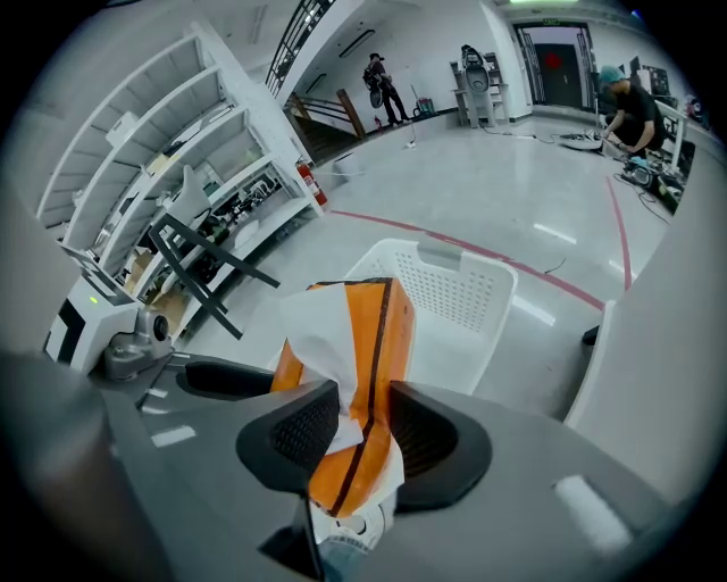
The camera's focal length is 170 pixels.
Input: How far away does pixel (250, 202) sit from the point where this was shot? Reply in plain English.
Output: I'd say 255.9 cm.
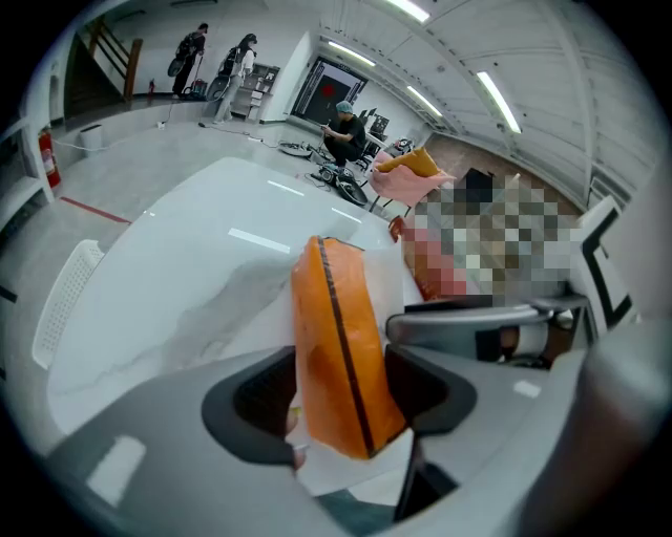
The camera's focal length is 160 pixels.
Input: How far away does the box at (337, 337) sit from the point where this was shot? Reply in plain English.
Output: I'd say 8.3 cm.
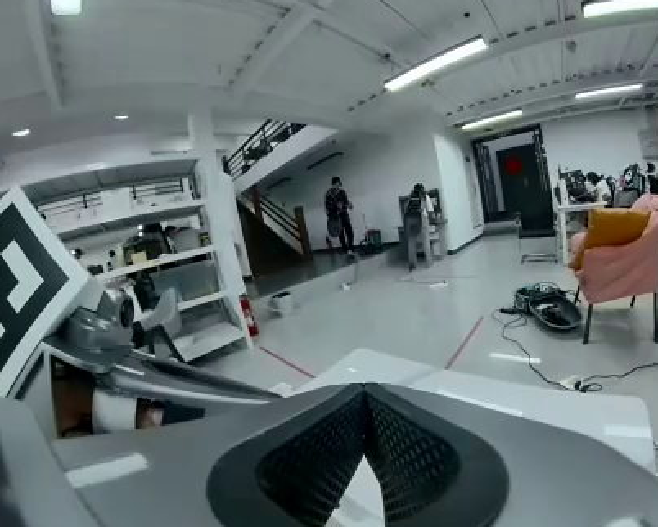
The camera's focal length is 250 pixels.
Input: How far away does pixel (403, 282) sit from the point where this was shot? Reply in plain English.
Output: I'd say 334.4 cm.
